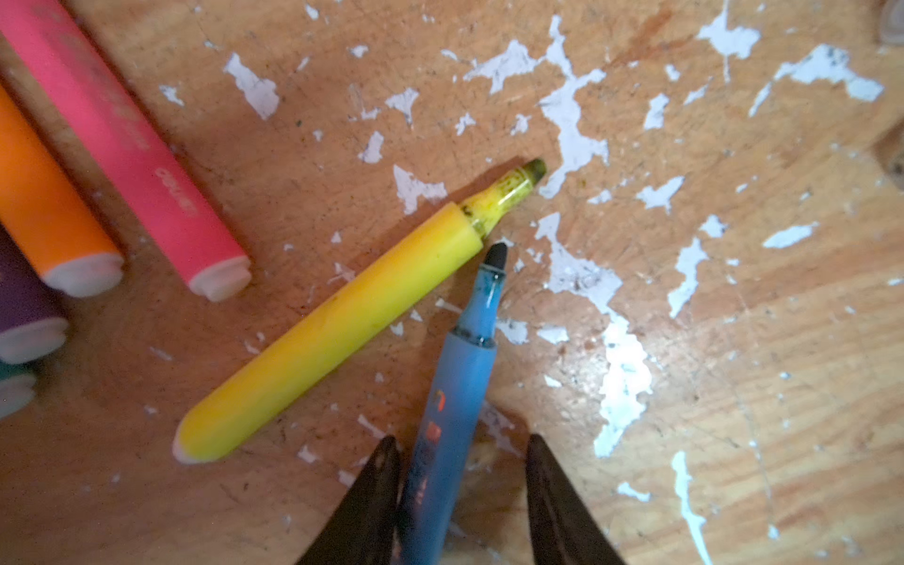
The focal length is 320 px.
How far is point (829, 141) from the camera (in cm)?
9.5
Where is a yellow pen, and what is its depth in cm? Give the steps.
Position in the image: (438, 248)
Endpoints: (176, 458), (543, 162)
Size in pixels = sqrt((543 - 176)^2 + (458 - 162)^2) = 471 px
Real size: about 12.3 cm
Distance from the camera = focal length * real size / size in pixels = 320 * 12.3 / 471 = 8.4 cm
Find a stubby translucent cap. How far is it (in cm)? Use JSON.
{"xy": [224, 277], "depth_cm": 8.6}
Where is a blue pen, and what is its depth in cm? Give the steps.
Position in the image: (469, 348)
Endpoints: (428, 397), (480, 411)
Size in pixels = sqrt((480 - 428)^2 + (411 - 397)^2) = 54 px
Real size: about 1.4 cm
Distance from the camera = focal length * real size / size in pixels = 320 * 1.4 / 54 = 8.3 cm
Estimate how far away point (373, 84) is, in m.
0.094
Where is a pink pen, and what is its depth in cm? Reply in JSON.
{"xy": [130, 151], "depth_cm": 8.3}
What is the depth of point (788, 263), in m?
0.096
